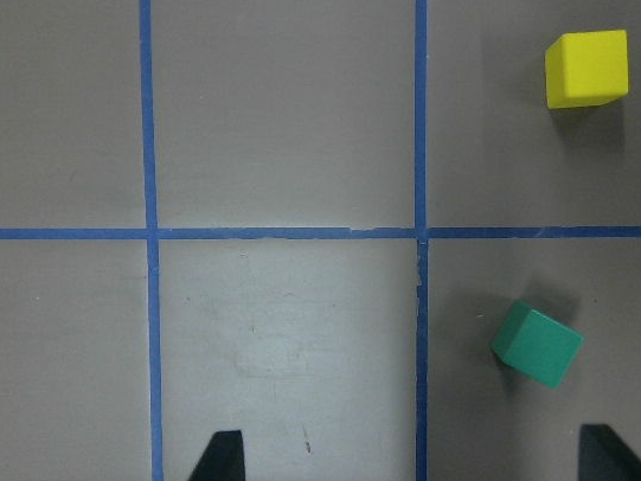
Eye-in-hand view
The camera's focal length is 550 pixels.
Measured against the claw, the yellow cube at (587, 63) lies right.
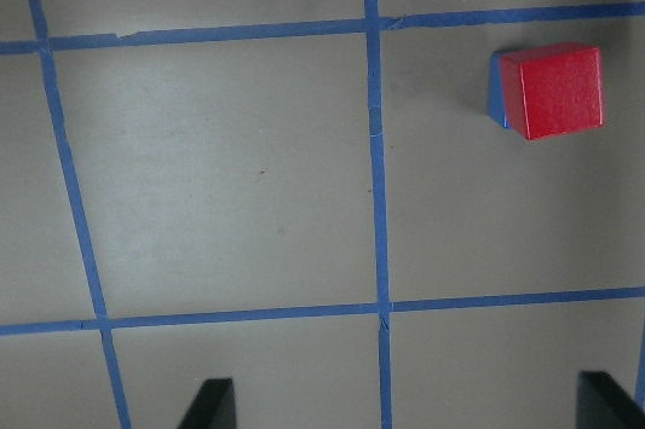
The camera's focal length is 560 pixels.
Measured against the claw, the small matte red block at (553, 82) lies right.
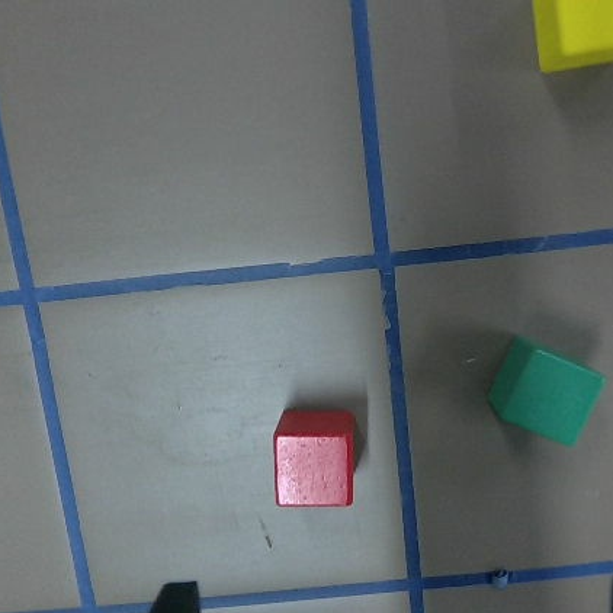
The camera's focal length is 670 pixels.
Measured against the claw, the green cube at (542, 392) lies right.
